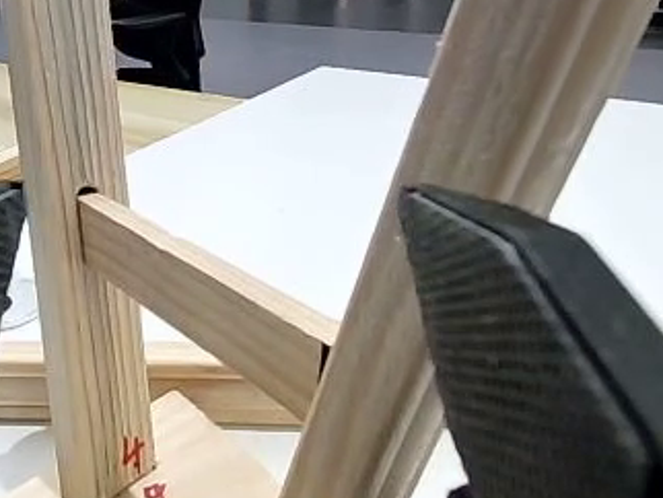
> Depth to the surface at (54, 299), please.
That's 19.5 cm.
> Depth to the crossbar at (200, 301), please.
That's 15.4 cm.
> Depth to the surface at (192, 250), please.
That's 16.0 cm.
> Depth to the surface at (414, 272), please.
That's 9.5 cm.
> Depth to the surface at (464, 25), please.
That's 8.8 cm.
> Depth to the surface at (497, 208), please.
That's 8.3 cm.
